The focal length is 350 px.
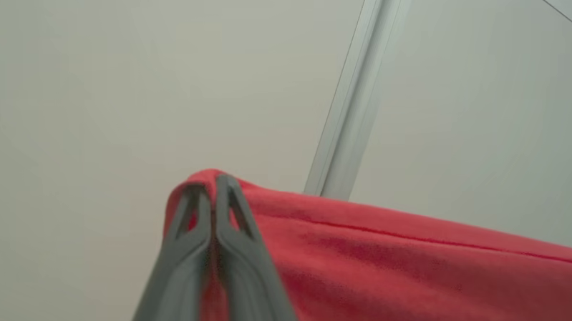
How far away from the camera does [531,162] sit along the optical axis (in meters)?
0.67

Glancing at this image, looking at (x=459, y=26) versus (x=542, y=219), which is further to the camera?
(x=542, y=219)

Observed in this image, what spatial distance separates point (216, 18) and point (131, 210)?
0.26 m

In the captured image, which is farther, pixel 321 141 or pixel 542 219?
pixel 542 219

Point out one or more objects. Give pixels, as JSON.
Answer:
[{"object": "garment", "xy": [444, 303]}]

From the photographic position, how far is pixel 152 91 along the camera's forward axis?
391 millimetres

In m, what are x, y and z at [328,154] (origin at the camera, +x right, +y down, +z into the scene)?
(0.056, -0.008, 0.506)

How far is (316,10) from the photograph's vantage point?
497mm

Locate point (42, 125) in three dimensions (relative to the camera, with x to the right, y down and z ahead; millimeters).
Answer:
(-258, -38, 334)

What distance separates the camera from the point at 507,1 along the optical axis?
0.63 m

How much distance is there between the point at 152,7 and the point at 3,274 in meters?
0.34

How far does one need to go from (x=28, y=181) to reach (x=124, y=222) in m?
0.11

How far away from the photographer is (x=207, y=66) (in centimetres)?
42.4

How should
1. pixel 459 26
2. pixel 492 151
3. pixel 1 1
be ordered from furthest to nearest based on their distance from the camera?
pixel 492 151, pixel 459 26, pixel 1 1

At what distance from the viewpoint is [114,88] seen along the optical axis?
0.37 meters

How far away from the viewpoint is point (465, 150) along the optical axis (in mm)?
612

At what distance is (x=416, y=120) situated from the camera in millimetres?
570

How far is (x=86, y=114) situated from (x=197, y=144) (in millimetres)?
130
